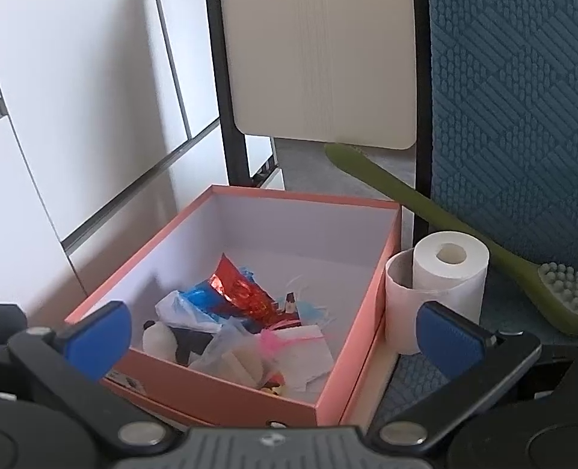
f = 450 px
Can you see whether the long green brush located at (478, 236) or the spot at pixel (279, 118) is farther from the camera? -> I think the spot at pixel (279, 118).
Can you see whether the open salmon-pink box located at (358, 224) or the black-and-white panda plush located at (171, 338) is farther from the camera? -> I think the open salmon-pink box.
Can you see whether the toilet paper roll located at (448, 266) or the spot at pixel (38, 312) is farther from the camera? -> I think the spot at pixel (38, 312).
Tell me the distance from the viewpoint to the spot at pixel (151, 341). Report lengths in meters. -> 0.510 m.
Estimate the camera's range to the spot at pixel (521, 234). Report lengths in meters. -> It's about 0.538 m away.
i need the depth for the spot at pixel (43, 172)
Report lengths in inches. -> 21.7 in, roughly.
